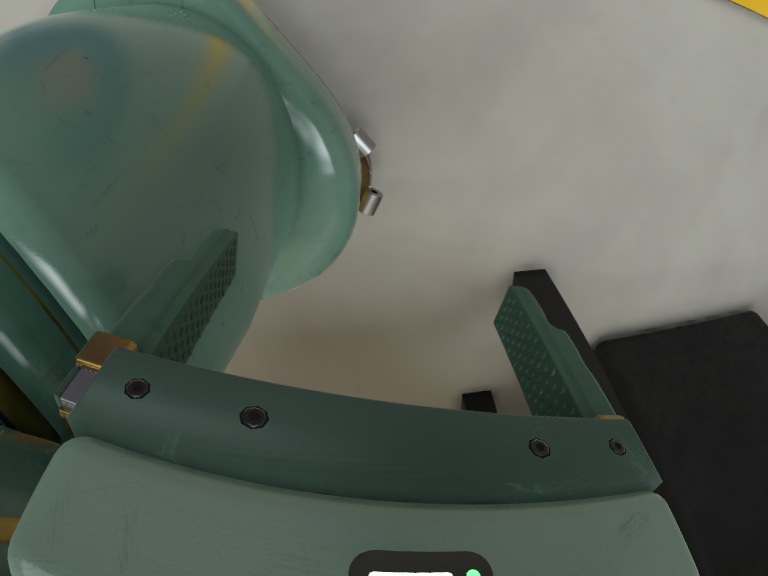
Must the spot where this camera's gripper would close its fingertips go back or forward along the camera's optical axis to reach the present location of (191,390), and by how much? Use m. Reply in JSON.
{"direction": "back", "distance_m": 0.096}

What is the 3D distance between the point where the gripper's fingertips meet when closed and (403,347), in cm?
74.3

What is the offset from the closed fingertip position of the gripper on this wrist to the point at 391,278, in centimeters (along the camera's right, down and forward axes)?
(1.9, -1.5, 61.1)

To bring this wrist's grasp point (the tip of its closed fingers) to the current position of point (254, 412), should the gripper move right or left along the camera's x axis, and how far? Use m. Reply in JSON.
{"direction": "left", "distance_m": 0.017}

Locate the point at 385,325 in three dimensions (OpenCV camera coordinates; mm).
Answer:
(3, 81, 838)

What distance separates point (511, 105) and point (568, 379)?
0.581m

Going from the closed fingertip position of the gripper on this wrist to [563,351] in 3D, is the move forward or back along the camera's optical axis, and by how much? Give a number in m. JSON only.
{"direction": "back", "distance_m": 0.035}

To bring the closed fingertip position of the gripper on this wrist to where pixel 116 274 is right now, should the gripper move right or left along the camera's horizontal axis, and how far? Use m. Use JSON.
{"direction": "left", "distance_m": 0.100}

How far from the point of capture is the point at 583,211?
68.1 centimetres

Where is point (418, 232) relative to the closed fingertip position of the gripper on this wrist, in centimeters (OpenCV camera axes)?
(6.7, -9.8, 55.1)

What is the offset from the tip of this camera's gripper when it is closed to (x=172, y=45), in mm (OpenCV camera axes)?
(-129, -149, 32)

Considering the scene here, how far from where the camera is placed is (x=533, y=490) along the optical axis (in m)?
0.055

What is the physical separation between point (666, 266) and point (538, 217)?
0.407 m

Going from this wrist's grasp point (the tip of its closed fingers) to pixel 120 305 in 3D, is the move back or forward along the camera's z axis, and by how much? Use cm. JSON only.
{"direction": "back", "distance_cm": 2.6}

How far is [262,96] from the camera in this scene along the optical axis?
0.274 m

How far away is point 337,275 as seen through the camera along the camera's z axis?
29.72 inches

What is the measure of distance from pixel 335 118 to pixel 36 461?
14.04 inches

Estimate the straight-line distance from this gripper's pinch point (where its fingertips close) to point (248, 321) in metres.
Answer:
0.156

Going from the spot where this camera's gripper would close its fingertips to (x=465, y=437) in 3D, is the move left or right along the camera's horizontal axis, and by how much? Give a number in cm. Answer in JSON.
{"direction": "right", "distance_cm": 1.8}

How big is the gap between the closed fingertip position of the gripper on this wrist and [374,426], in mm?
95
